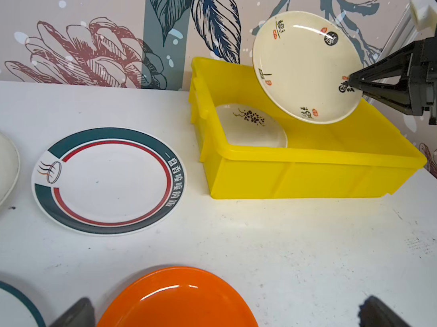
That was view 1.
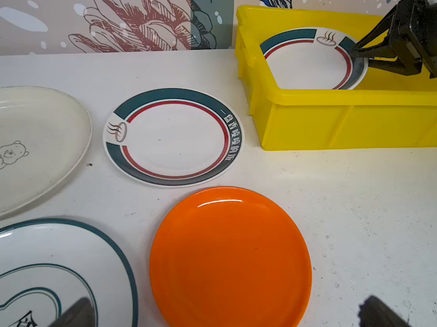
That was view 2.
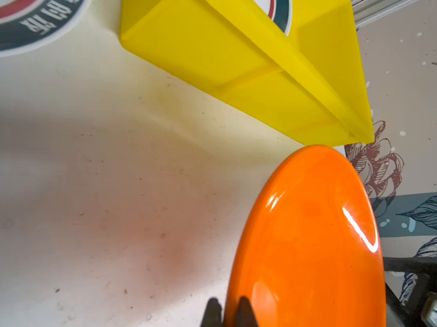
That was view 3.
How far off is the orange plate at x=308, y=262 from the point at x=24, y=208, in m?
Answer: 0.151 m
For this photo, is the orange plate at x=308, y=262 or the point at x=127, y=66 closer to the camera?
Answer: The orange plate at x=308, y=262
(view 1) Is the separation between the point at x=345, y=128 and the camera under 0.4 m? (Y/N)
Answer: N
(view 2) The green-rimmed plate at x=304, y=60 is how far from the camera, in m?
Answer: 0.435 m
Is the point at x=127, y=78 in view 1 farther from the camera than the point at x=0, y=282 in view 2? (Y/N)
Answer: Y
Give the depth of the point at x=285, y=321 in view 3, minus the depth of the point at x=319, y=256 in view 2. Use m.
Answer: -0.147 m
